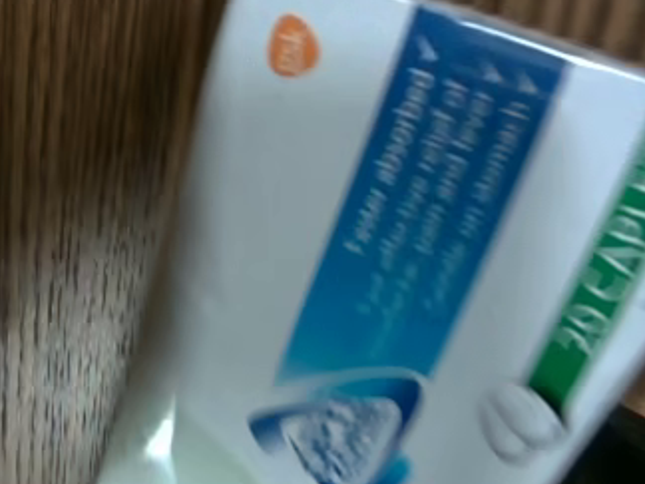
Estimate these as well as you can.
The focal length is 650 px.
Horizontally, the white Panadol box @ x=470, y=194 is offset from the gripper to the right.
